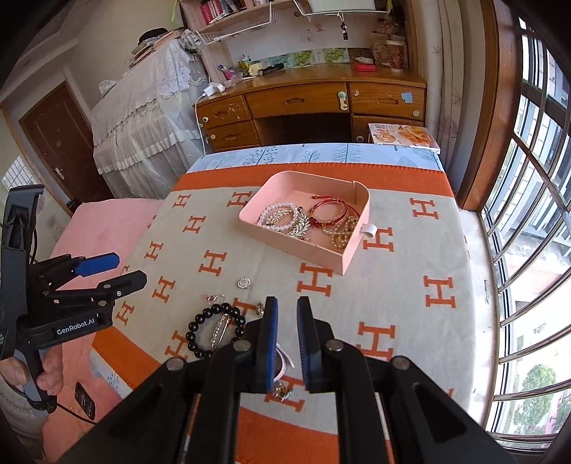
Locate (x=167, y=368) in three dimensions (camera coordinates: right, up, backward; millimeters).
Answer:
(-42, -44, -60)

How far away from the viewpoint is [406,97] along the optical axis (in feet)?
2.121

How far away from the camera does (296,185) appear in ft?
1.284

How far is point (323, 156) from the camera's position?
0.456 m

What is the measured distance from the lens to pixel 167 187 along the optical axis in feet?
4.806

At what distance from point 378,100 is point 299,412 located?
1.027 metres

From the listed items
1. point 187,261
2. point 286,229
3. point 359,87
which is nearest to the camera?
point 286,229

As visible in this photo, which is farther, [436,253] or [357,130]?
[357,130]

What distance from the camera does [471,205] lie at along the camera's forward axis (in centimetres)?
65.1

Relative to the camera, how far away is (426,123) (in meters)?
0.697

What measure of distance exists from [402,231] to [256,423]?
33.4 centimetres

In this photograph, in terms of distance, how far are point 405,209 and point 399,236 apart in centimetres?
6.0

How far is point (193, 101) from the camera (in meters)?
1.058

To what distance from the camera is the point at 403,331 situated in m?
0.222

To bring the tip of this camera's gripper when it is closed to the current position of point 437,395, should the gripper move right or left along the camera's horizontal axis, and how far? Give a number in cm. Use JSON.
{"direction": "right", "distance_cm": 4.8}

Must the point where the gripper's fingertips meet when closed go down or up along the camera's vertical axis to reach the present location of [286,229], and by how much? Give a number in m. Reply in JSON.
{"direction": "up", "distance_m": 0.062}

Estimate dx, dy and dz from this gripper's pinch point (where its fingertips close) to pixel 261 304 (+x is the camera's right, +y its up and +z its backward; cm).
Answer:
(-3.5, -4.3, -16.1)

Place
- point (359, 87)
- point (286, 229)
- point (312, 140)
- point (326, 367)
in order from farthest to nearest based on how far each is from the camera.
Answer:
point (312, 140) → point (359, 87) → point (286, 229) → point (326, 367)

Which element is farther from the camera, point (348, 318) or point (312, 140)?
point (312, 140)

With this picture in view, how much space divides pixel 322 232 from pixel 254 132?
0.971m

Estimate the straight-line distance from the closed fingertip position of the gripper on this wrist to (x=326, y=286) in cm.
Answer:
16.3

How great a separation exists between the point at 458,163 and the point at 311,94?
0.721m

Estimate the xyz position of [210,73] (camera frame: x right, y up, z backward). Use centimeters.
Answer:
(-48.0, 109.6, -100.4)

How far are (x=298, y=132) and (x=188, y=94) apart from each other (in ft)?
2.454

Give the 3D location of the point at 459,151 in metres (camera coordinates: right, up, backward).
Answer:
(0.744, 0.407, -0.653)

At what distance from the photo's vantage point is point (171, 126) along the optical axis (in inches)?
40.43

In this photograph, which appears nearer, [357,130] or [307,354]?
[307,354]
